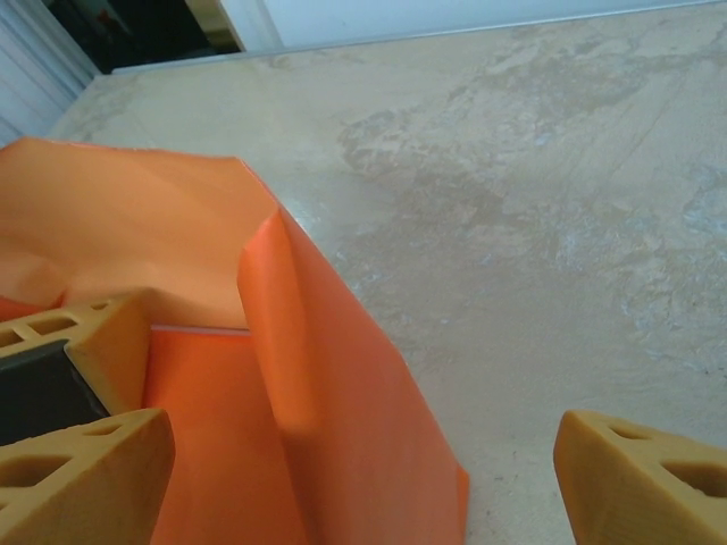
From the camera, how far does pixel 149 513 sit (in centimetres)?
8.7

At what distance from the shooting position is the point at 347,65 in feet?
1.57

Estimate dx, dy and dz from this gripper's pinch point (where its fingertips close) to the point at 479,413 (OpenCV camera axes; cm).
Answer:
(6.6, 4.7, 15.6)

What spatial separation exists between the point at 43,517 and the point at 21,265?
120 mm

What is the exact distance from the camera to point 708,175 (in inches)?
11.30

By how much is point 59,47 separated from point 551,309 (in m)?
0.73

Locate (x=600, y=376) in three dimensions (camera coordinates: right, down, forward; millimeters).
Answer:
(130, 58, 242)

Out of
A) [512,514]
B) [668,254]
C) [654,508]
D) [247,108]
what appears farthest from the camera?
[247,108]

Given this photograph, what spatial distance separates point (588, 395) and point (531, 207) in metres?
0.13

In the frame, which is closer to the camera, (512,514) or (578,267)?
(512,514)

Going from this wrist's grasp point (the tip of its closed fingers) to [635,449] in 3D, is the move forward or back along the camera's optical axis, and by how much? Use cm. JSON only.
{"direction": "back", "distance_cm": 2.0}

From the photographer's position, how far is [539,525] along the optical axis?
214 mm

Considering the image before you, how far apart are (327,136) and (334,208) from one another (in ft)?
0.30

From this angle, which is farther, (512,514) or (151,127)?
(151,127)

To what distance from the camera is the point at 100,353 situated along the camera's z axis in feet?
0.38

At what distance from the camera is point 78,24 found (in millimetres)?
2474

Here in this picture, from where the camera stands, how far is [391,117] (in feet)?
1.34

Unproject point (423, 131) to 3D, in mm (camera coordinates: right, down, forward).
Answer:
(54, -120, 388)

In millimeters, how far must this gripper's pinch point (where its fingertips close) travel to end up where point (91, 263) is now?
112

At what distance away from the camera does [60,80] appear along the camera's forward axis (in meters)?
0.64

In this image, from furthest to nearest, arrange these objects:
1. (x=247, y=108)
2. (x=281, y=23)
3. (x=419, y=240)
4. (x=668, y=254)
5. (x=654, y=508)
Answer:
(x=281, y=23)
(x=247, y=108)
(x=419, y=240)
(x=668, y=254)
(x=654, y=508)

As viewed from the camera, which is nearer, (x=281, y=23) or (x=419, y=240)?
(x=419, y=240)

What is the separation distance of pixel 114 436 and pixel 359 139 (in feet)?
1.19

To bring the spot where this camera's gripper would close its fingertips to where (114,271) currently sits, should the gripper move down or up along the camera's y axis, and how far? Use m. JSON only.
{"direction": "up", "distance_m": 0.033}

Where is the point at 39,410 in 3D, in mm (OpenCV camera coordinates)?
(-76, 33, 105)

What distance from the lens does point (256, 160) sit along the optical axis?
0.43 metres
